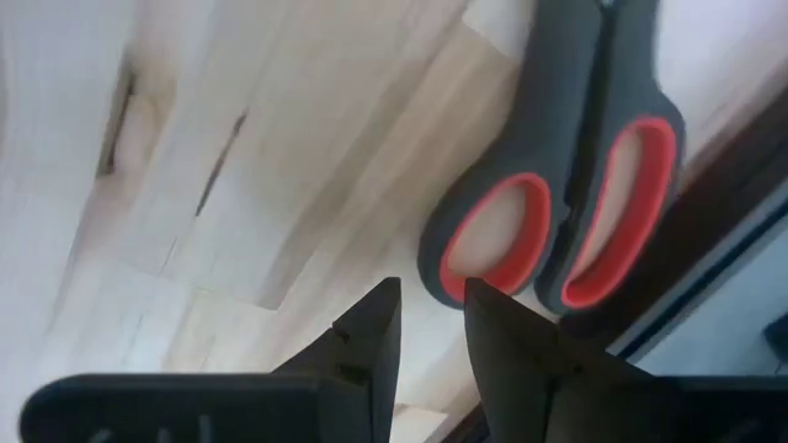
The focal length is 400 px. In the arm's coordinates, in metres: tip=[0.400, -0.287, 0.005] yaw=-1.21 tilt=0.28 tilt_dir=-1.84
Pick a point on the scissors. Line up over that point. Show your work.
Scissors: pixel (589, 97)
Spot straight below the gripper: (426, 277)
Offset right in the picture ≈ 0.040 m
Offset up in the picture ≈ 0.048 m
Picture right, in the arm's axes = (cos(yaw), sin(yaw)) = (cos(-1.21), sin(-1.21)) = (0.353, -0.936)
Picture up, in the arm's axes = (-sin(yaw), cos(yaw)) = (0.936, 0.353)
Move = offset right × picture right + offset up × picture up = 0.040 × (0.353, -0.936) + 0.048 × (0.936, 0.353) = (0.059, -0.020) m
Goal = tip + move = (0.400, -0.287) + (0.059, -0.020) = (0.459, -0.307) m
Length of the move = √(0.059² + (-0.020)²) = 0.062 m
Already lined up (within 0.02 m)? 0.062 ≥ 0.02, so no
